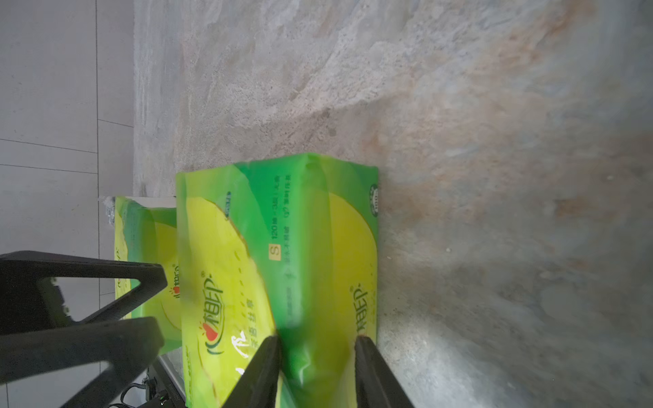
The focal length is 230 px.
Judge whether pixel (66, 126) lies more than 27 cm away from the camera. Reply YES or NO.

YES

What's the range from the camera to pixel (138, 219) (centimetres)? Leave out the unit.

19.5

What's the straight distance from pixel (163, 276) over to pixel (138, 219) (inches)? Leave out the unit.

2.4

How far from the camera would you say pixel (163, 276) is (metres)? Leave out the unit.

0.169

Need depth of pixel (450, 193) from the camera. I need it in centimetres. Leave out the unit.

10.5

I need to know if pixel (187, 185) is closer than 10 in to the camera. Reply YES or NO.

YES

